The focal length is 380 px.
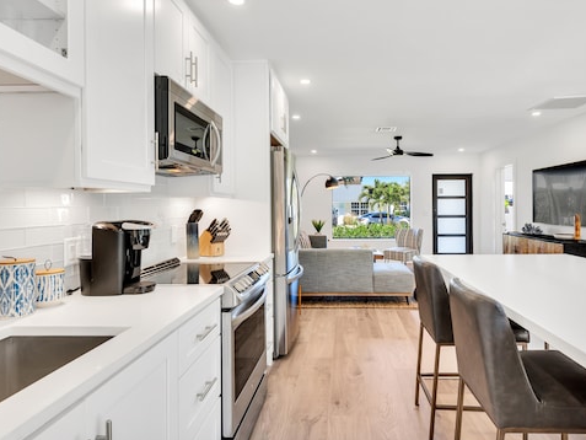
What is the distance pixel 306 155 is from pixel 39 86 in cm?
745

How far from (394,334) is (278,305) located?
4.52ft

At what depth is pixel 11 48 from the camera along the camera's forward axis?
1.03 meters

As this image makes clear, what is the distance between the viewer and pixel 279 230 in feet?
10.00

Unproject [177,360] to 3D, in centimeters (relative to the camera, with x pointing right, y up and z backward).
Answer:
(-40, -49, -141)

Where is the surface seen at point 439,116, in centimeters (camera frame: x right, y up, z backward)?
(191, 135, -477)

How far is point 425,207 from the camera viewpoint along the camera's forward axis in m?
8.51

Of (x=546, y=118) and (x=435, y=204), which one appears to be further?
(x=435, y=204)

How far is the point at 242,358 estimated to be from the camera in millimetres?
2046

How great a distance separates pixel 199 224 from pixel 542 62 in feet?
9.83

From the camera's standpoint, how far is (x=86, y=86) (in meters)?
1.30

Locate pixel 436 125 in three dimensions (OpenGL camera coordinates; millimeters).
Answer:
(2110, 1376, -5367)

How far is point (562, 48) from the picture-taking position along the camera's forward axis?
2569 mm

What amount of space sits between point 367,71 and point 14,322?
289 centimetres

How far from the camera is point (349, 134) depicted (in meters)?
6.08

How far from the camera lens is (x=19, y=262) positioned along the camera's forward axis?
139 centimetres

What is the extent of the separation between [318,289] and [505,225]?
4827 mm

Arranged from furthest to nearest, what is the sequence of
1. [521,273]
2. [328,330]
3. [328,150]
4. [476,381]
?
[328,150], [328,330], [521,273], [476,381]

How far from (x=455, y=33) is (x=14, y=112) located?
2.43 meters

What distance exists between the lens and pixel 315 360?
3207 millimetres

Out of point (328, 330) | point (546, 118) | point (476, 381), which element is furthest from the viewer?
point (546, 118)

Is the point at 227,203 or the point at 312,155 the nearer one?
the point at 227,203
